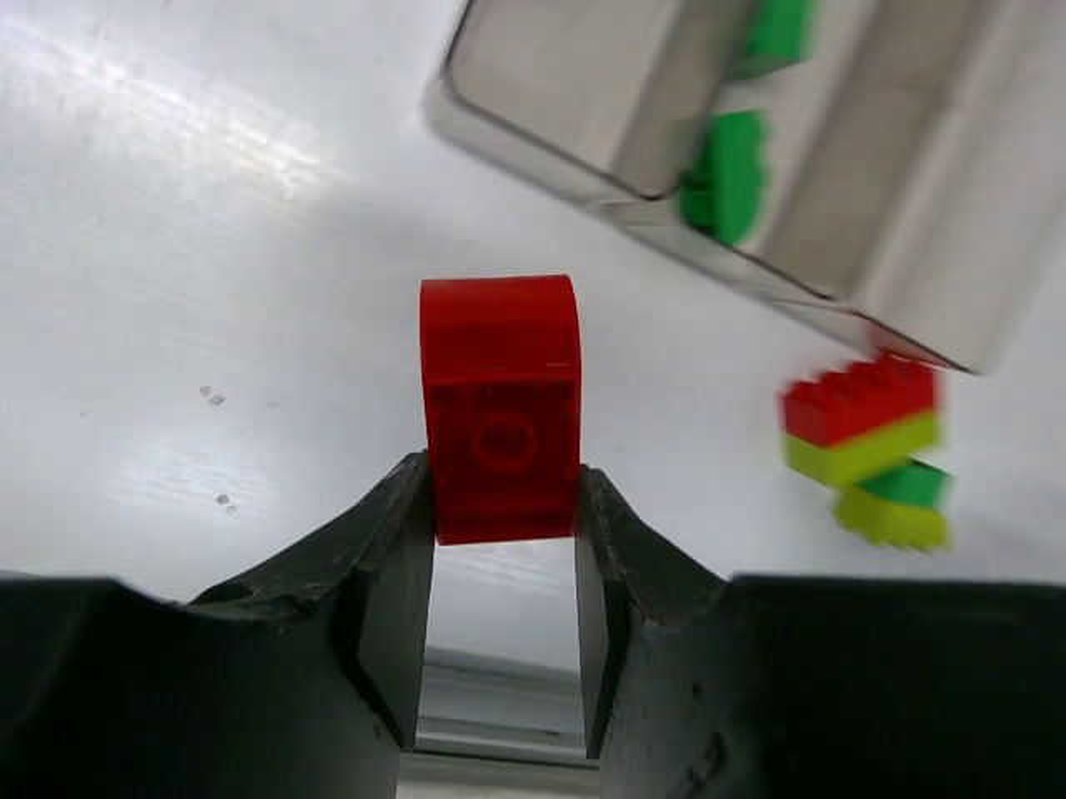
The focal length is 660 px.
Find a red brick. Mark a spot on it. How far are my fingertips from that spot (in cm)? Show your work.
Where the fingertips would meet: at (506, 478), depth ≈ 14.9 cm
Red brick: at (502, 408), depth ≈ 12.4 cm
Ahead = object depth − fingertip depth = 12.4 − 14.9 = -2.5 cm
Right of the fingertips ≈ 0.0 cm
Down from the fingertips ≈ -1.6 cm
Straight-line distance = √(ahead² + right² + down²) = √((-2.5)² + 0.0² + (-1.6)²) = 3.0 cm
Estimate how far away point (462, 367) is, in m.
0.122
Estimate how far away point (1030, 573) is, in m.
0.393
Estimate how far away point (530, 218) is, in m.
0.252
